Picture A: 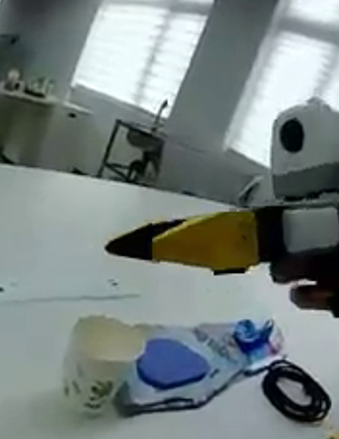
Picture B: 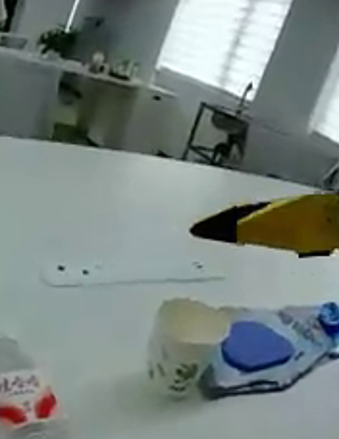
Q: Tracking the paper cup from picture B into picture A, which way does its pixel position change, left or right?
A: left
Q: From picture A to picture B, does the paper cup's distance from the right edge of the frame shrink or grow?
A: shrink
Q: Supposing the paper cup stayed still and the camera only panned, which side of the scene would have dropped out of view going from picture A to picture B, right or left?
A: right
